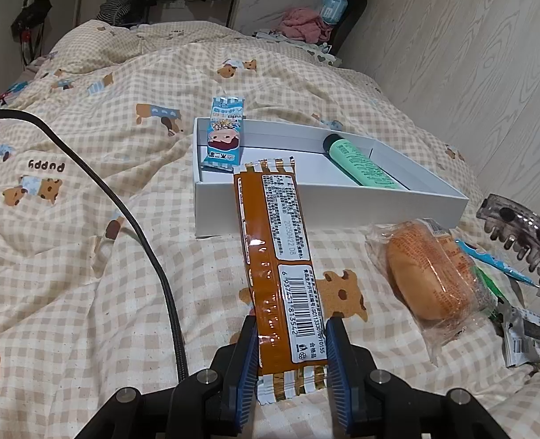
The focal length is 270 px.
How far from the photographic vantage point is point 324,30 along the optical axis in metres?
1.295

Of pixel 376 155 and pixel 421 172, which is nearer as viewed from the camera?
pixel 421 172

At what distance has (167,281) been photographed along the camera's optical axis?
0.467 ft

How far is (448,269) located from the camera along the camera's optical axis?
0.138 m

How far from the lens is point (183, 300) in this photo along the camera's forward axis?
12.7 cm

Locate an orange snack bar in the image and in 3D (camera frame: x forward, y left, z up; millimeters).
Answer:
(279, 260), at (127, -5, -19)

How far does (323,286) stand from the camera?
137mm

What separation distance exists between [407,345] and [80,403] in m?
0.184

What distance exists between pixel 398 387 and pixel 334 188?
0.447 feet

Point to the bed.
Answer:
[78,221]

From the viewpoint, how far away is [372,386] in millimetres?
64

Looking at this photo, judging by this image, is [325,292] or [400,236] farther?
[400,236]

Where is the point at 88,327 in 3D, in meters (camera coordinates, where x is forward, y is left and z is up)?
(0.137, 0.119, -0.064)

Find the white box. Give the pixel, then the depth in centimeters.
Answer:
(330, 203), 18.3 centimeters

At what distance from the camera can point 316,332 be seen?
108 millimetres

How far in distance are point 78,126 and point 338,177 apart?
1.194 ft

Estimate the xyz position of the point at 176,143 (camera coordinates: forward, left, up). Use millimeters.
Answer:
(343, 125, 104)

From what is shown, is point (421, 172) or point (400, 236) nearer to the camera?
point (400, 236)

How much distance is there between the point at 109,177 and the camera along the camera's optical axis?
10.65 inches

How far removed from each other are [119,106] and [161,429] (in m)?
0.395
